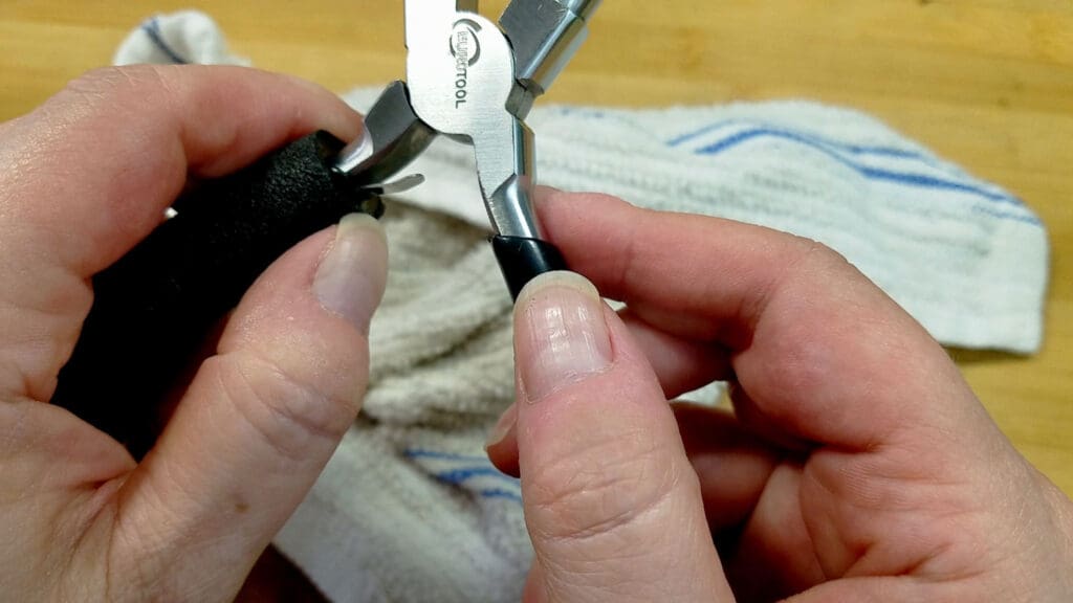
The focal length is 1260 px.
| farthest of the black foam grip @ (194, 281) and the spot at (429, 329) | spot at (429, 329) |
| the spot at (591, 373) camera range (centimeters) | 16.7 |
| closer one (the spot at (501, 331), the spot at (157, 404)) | spot at (157, 404) |
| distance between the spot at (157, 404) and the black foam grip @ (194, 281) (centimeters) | 2.6 |
